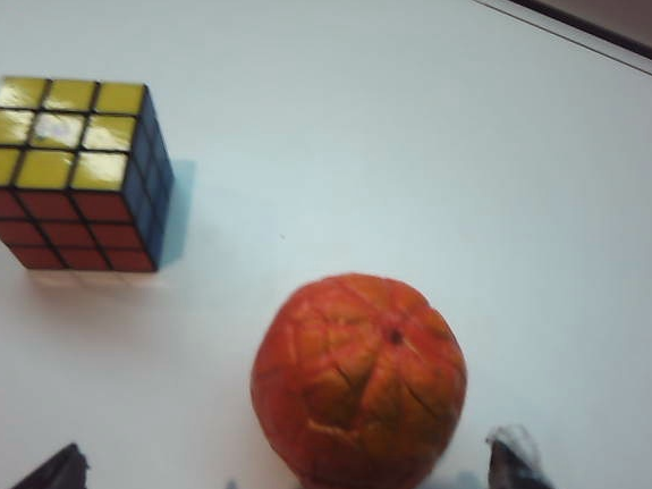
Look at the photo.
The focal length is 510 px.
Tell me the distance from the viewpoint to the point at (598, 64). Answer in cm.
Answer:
Its depth is about 34 centimetres.
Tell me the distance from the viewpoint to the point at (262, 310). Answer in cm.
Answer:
Its depth is about 23 centimetres.
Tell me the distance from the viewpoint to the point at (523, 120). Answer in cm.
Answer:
Its depth is about 30 centimetres.
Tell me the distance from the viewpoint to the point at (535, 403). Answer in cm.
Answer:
Its depth is about 21 centimetres.
